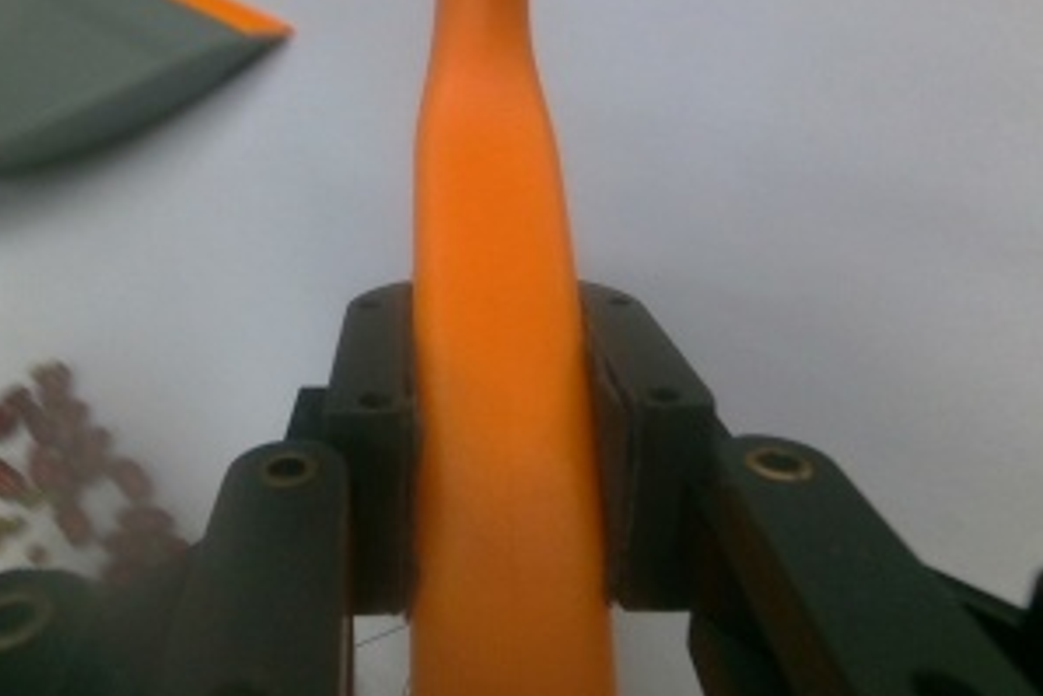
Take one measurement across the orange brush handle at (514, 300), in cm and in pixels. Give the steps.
Physical size ≈ 1.8 cm
Edges: (418, 300), (575, 300)
Apparent size = 575 - 418 = 157 px
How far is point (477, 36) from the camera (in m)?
0.09
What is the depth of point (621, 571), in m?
0.08
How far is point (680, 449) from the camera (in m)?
0.07
